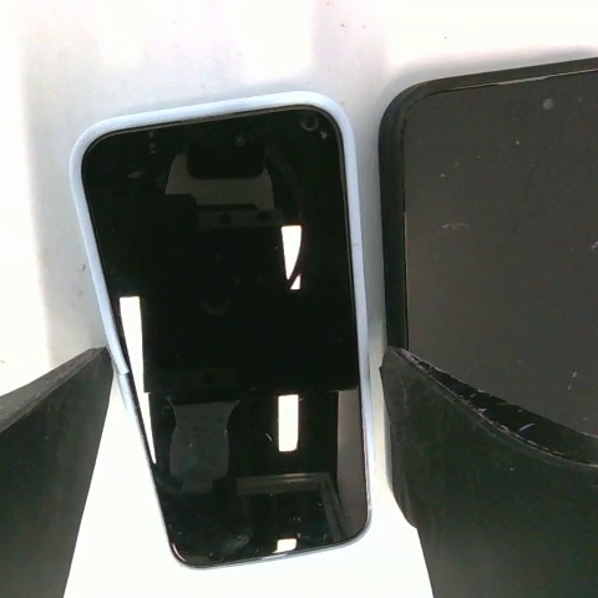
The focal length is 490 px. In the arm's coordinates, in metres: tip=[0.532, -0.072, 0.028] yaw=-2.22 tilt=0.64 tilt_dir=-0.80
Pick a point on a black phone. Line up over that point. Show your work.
Black phone: at (511, 167)
Spot straight below the gripper: (245, 357)
Offset right in the picture ≈ 0.076 m
Offset up in the picture ≈ 0.055 m
Picture right, in the arm's axes = (cos(yaw), sin(yaw)) = (cos(-2.22), sin(-2.22)) = (-0.605, -0.797)
Picture up, in the arm's axes = (-sin(yaw), cos(yaw)) = (0.797, -0.605)
Move = offset right * picture right + offset up * picture up = 0.076 * (-0.605, -0.797) + 0.055 * (0.797, -0.605) = (-0.002, -0.094) m
New position = tip + move = (0.532, -0.072) + (-0.002, -0.094) = (0.530, -0.166) m
Length of the move = sqrt((-0.002)^2 + (-0.094)^2) = 0.094 m
Lined up before moving (within 0.02 m)? 0.094 >= 0.02, so no
